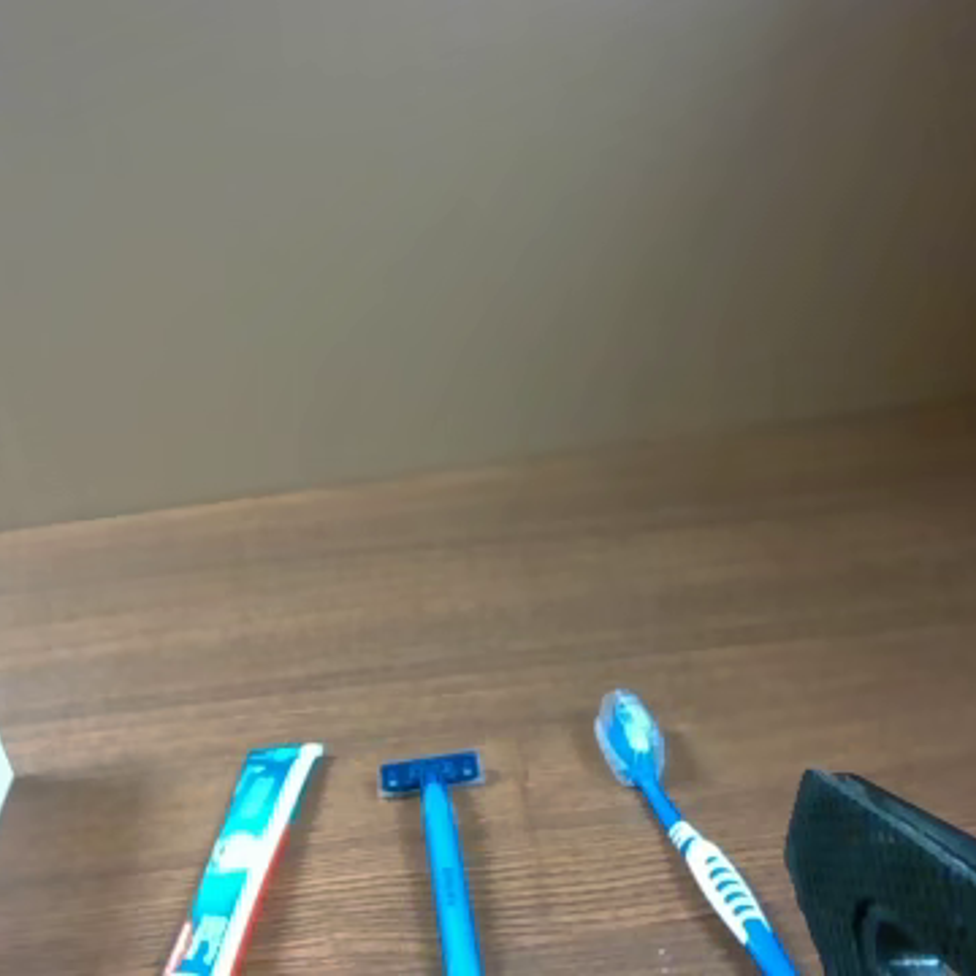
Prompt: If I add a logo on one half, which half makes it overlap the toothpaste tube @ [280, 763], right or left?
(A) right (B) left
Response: B

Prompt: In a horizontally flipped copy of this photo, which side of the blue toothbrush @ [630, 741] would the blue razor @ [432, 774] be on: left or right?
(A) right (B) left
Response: A

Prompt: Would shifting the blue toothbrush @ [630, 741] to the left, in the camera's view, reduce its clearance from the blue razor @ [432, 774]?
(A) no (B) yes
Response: B

